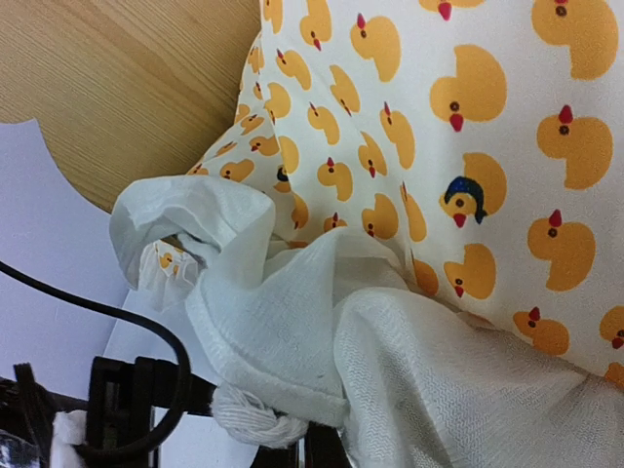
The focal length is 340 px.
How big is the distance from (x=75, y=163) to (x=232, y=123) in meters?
0.105

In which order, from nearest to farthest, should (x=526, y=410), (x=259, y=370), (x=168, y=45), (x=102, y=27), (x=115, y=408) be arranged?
(x=526, y=410) < (x=259, y=370) < (x=115, y=408) < (x=102, y=27) < (x=168, y=45)

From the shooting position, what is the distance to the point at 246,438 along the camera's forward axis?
70 millimetres

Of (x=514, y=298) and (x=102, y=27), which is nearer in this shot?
(x=514, y=298)

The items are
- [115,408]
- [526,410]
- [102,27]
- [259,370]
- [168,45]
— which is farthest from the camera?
[168,45]

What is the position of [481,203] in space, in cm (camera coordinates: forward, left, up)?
(6.6, -3.8, 0.7)

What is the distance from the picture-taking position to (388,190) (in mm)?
101

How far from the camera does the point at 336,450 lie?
0.063m

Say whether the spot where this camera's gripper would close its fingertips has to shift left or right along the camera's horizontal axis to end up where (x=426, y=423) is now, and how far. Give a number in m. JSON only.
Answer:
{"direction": "right", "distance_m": 0.028}

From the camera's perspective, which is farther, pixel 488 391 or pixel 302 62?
pixel 302 62

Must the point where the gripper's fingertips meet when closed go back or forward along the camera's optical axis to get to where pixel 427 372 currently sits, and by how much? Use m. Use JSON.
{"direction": "back", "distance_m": 0.027}

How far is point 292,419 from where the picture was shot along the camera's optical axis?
0.075m

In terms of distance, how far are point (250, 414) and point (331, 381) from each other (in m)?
0.022

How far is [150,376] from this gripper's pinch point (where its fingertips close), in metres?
0.070

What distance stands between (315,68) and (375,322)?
0.244ft

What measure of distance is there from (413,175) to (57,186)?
0.189m

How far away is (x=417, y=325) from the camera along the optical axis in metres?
0.073

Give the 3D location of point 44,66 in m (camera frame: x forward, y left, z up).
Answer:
(0.126, 0.140, 0.090)

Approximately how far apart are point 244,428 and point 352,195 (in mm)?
83

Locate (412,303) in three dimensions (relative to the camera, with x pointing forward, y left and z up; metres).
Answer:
(0.077, -0.026, -0.017)

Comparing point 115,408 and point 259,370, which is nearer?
point 259,370

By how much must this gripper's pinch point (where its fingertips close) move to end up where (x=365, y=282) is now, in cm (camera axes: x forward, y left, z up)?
(0.3, -1.8, 3.8)

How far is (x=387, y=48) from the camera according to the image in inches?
2.51

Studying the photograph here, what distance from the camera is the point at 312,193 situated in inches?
5.01

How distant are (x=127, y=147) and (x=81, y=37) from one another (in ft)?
0.237

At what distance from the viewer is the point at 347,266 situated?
0.098m

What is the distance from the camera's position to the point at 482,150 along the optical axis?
0.060 metres
